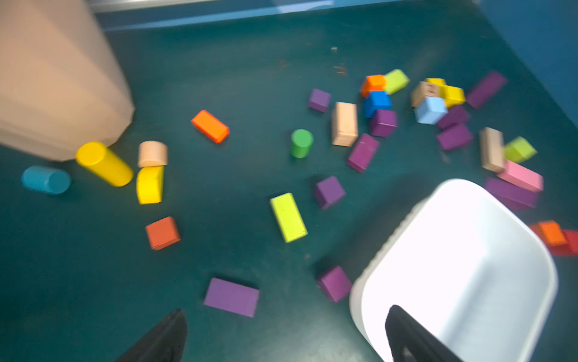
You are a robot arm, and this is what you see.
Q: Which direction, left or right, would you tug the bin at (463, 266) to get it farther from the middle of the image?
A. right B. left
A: A
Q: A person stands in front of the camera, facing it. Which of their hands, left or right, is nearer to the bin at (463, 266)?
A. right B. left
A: B
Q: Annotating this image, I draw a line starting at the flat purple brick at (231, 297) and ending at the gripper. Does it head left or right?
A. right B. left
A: A
